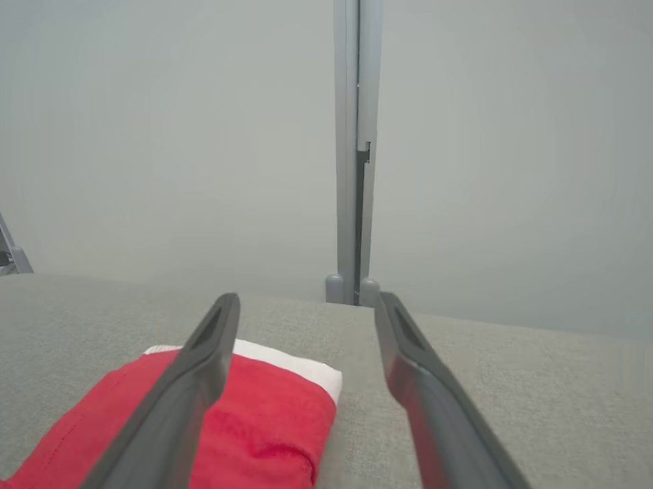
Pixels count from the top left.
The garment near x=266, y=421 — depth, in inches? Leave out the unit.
6.8
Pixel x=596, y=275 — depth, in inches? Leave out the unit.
23.3
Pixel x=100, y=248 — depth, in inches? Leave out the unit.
33.8
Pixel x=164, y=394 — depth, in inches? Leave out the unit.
2.5
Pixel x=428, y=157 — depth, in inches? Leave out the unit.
23.0
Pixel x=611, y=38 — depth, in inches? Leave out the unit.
18.5
